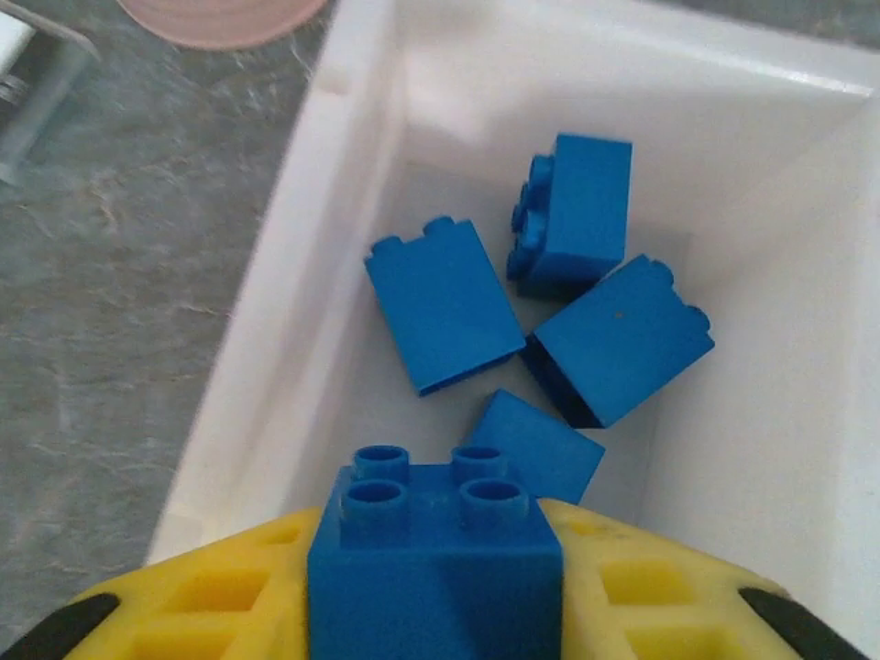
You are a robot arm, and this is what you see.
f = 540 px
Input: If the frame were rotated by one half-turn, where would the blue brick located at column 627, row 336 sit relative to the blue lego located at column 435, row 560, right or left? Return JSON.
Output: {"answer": "left"}
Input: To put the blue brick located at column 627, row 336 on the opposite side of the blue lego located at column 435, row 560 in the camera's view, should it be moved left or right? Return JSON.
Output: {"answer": "left"}
